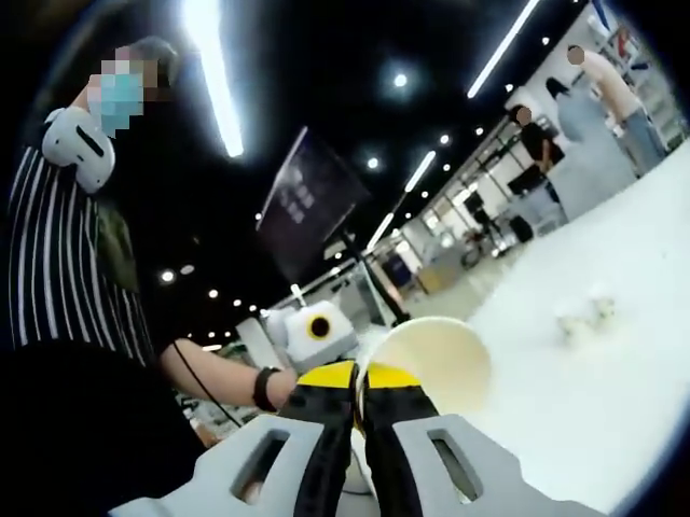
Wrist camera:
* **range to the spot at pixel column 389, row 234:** 6.513 m
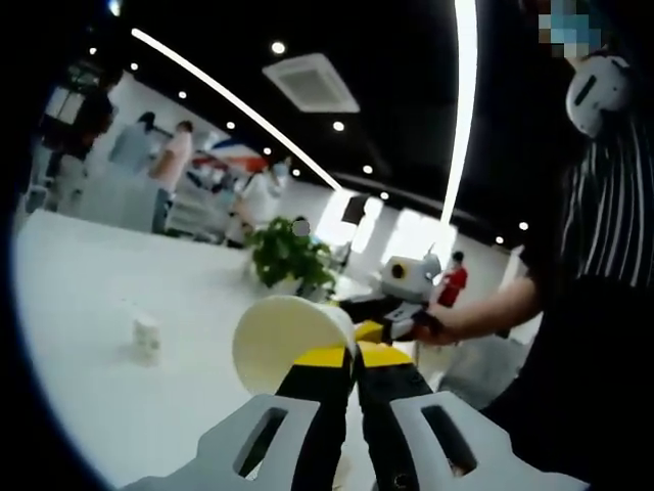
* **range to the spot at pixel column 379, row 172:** 4.743 m
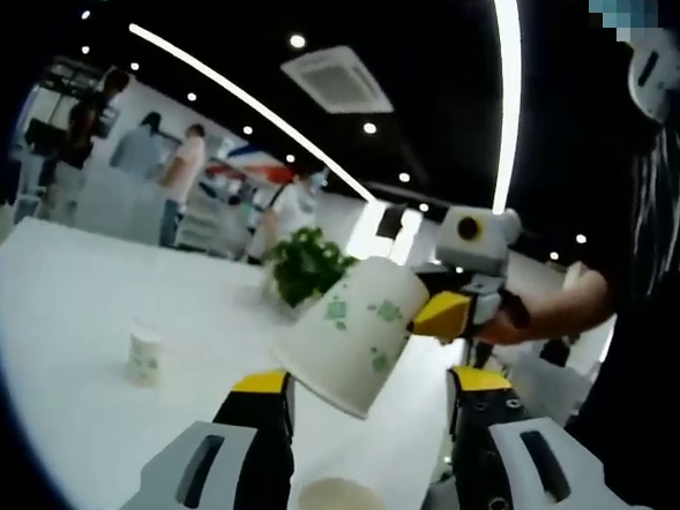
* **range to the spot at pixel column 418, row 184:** 4.712 m
